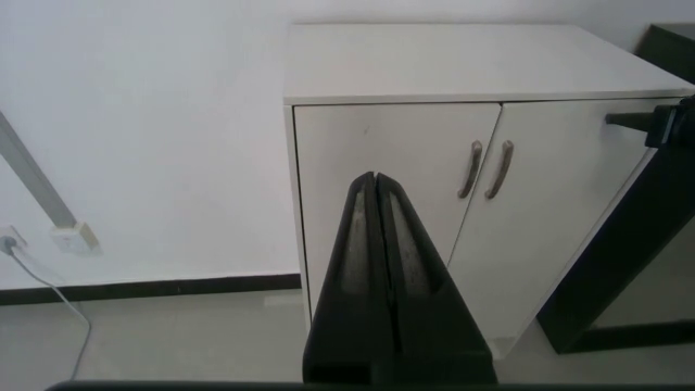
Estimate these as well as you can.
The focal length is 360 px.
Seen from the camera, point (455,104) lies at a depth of 36.9 centimeters.
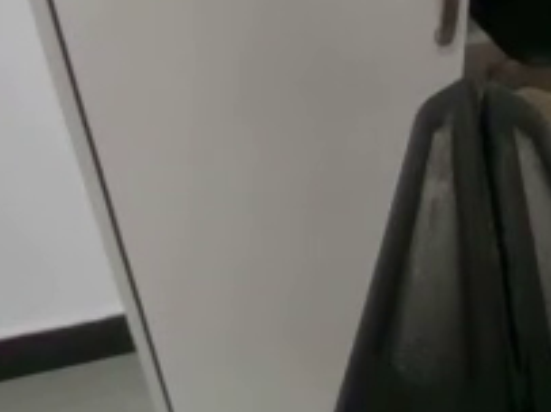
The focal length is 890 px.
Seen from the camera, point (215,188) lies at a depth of 54.7 centimeters.
